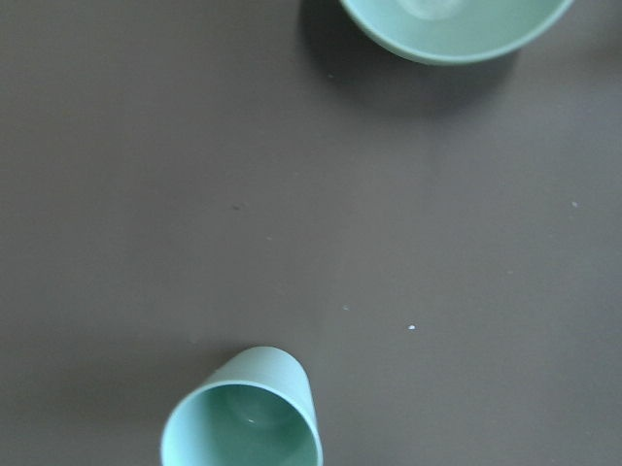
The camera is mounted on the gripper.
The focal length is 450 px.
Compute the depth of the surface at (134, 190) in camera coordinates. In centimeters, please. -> 27.8 cm
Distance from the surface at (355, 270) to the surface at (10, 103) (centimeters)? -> 23.6 cm
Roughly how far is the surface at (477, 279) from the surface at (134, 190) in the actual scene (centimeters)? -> 21.8 cm
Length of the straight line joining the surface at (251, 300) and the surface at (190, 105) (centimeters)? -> 12.5 cm
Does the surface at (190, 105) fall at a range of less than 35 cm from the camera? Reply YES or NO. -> YES
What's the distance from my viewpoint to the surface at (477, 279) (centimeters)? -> 27.4 cm
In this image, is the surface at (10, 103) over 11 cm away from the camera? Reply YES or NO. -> YES
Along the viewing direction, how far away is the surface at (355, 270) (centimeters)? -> 27.7 cm
